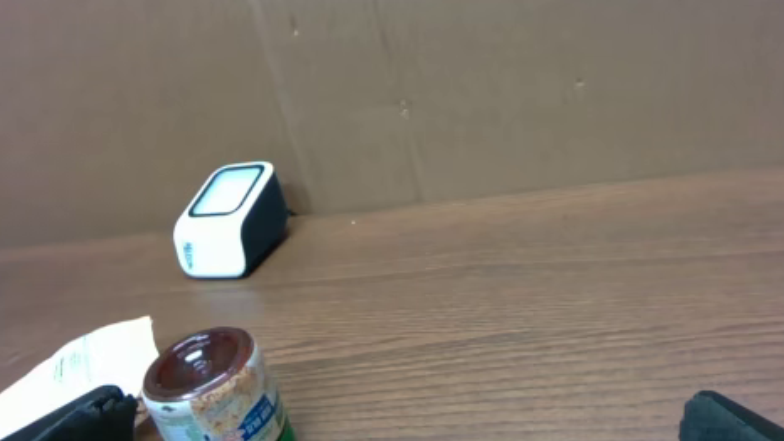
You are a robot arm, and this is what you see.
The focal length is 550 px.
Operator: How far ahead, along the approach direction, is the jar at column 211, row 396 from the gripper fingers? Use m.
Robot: 0.150
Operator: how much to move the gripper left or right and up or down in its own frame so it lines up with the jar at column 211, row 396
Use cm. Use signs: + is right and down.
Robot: (-11.2, 13.5)
